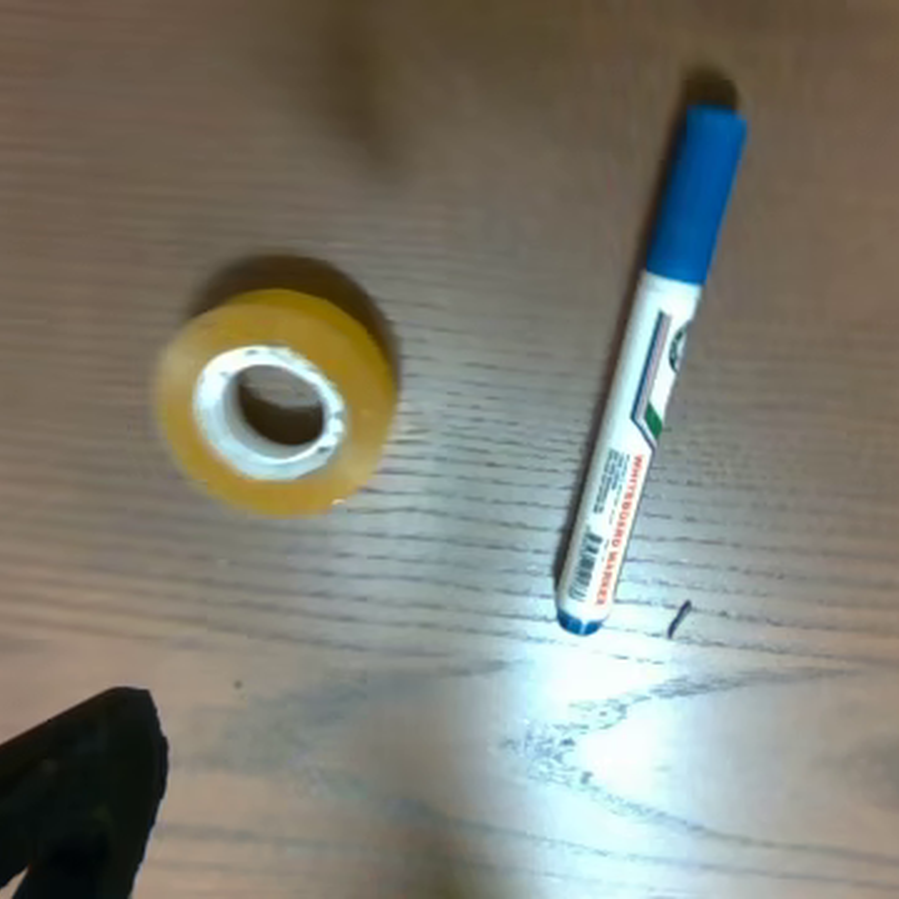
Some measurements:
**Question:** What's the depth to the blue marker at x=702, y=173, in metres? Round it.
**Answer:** 0.18 m

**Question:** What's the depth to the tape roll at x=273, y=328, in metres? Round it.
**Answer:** 0.19 m

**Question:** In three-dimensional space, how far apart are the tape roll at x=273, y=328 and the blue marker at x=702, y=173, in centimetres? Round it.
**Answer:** 10 cm

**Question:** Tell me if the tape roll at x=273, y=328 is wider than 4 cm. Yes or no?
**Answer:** yes

